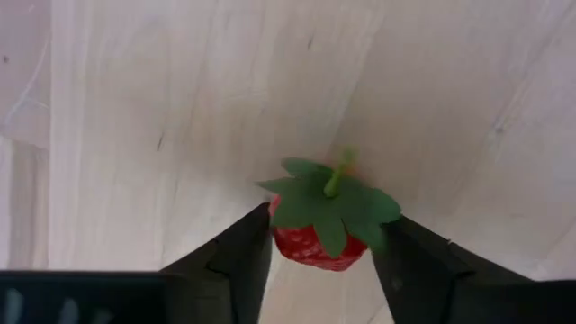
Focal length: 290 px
1. Relative to the small red strawberry at <317, 242>, how far back does the point at <170, 240> sit? [inches]
1.0
2. If I'm looking through this camera, how far away is the point at <323, 192>? [inches]
3.8
3. Please compare the point at <548, 265> and the point at <126, 30> and say which is nearer to the camera.
point at <126, 30>
4. How far from the camera would you say the point at <180, 202> is? [inches]
4.3
5. How much distance separates the camera from the point at <49, 166>? [inches]
4.2
6. Roughly how far is the point at <310, 131> from the small red strawberry at <317, 242> in the actual scene? [inches]
1.4
7. Looking at this photo, what's the depth of the point at <310, 131>? [inches]
3.8
